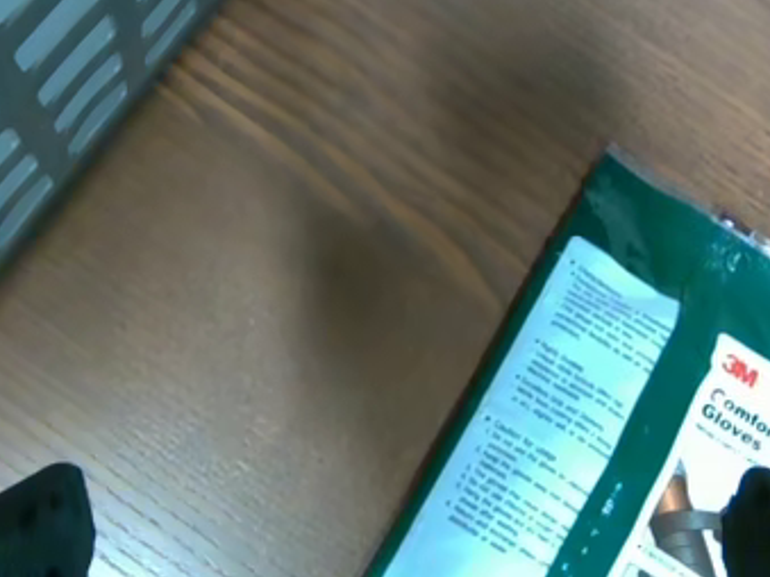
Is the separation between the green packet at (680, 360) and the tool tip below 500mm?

Yes

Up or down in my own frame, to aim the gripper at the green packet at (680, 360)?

Down

